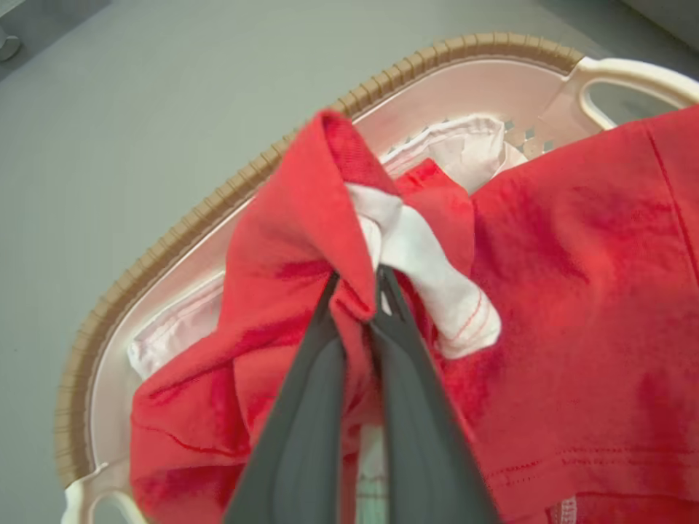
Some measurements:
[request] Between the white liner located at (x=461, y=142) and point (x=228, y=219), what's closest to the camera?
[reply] point (x=228, y=219)
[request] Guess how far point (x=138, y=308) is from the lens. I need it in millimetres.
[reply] 162 mm
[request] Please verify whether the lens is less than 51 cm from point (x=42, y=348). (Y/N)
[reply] Y
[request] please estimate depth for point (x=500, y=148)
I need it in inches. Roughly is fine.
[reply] 8 in
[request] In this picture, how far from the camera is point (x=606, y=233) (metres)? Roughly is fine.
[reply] 0.15 m
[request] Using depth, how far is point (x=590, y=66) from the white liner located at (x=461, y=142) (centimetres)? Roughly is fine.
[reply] 8 cm
